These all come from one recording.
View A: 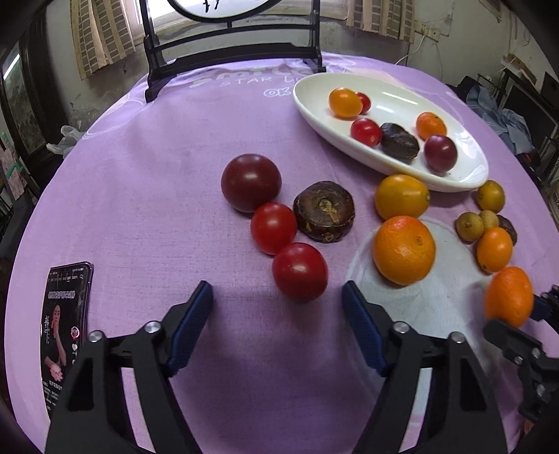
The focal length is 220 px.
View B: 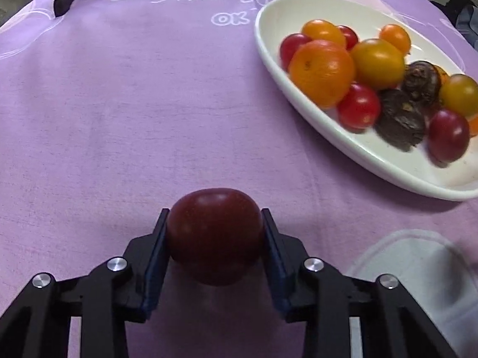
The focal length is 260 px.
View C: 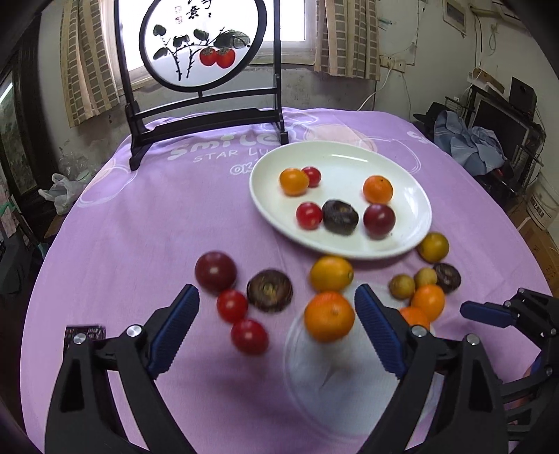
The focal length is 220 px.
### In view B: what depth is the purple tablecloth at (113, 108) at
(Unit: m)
0.172

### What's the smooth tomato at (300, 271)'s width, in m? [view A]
0.028

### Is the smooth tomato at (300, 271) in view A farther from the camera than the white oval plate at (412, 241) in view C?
No.

